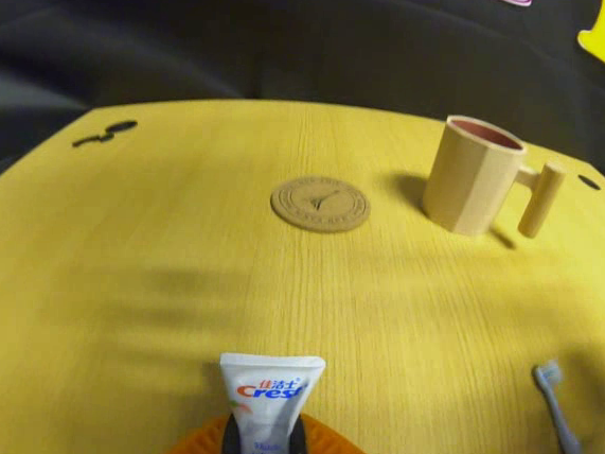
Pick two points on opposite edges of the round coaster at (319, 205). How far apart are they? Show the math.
Actual span ≈ 9.4 cm
Edge pixels: (270, 199), (368, 209)
Span in pixels = sqrt((368 - 270)^2 + (209 - 199)^2) = 99 px
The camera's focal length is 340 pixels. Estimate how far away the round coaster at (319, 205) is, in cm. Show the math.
Distance = focal length * actual span / span in pixels = 340 * 9.4 / 99 = 32.3 cm
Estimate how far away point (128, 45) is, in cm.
41.9
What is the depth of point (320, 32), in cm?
40.2
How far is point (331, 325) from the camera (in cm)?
21.7
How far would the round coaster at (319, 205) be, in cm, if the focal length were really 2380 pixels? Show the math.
Distance = focal length * actual span / span in pixels = 2380 * 9.4 / 99 = 226.0 cm
